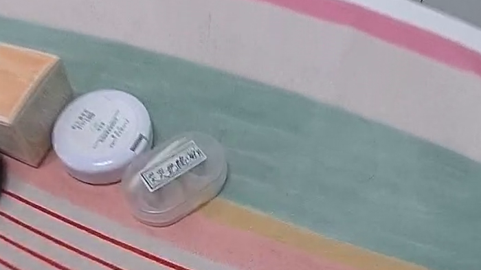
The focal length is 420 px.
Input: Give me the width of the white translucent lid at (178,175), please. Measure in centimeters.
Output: 4 centimeters
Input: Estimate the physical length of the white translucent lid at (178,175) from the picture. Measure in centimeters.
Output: 6 centimeters
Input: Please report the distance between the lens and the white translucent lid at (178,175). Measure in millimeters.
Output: 215 millimeters
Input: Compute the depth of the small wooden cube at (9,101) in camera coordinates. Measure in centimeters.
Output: 20 centimeters
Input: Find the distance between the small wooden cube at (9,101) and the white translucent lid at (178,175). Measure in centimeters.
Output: 10 centimeters
